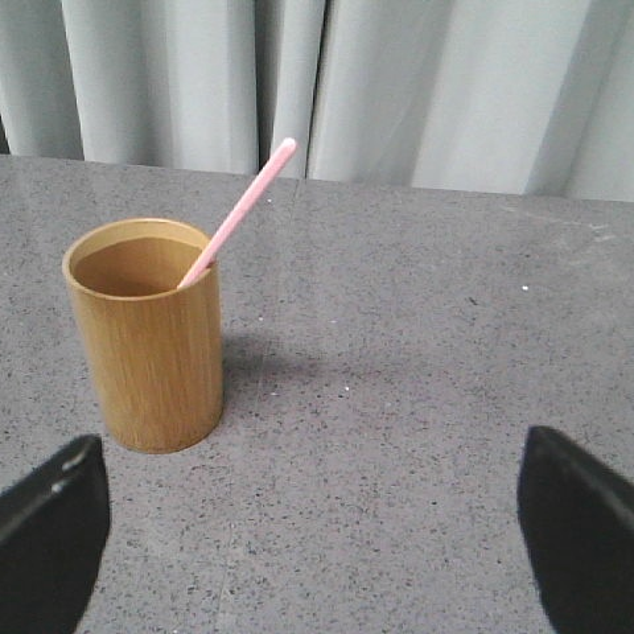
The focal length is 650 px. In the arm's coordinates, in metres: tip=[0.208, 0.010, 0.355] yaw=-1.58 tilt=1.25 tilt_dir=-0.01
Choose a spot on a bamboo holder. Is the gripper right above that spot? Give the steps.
Bamboo holder: at (151, 336)
Going straight down, the gripper lands: below the image
Offset right in the image ≈ -0.093 m
Offset up in the image ≈ 0.190 m
Image right, in the arm's axes = (cos(yaw), sin(yaw)) = (cos(-1.58), sin(-1.58)) = (-0.009, -1.000)
Image up, in the arm's axes = (-sin(yaw), cos(yaw)) = (1.000, -0.009)
Move = offset right × image right + offset up × image up = -0.093 × (-0.009, -1.000) + 0.190 × (1.000, -0.009) = (0.191, 0.091) m
Goal = tip + move = (0.208, 0.010) + (0.191, 0.091) = (0.399, 0.101) m
Length of the move = √(0.191² + 0.091²) = 0.212 m
Lined up (within 0.02 m)? 0.212 ≥ 0.02, so no
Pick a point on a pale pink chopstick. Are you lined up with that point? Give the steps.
Pale pink chopstick: at (285, 151)
Going straight down, the gripper lands: below the image
Offset right in the image ≈ -0.016 m
Offset up in the image ≈ 0.210 m
Image right, in the arm's axes = (cos(yaw), sin(yaw)) = (cos(-1.58), sin(-1.58)) = (-0.009, -1.000)
Image up, in the arm's axes = (-sin(yaw), cos(yaw)) = (1.000, -0.009)
Move = offset right × image right + offset up × image up = -0.016 × (-0.009, -1.000) + 0.210 × (1.000, -0.009) = (0.210, 0.014) m
Goal = tip + move = (0.208, 0.010) + (0.210, 0.014) = (0.418, 0.024) m
Length of the move = √(0.210² + 0.014²) = 0.210 m
Lined up (within 0.02 m)? 0.210 ≥ 0.02, so no
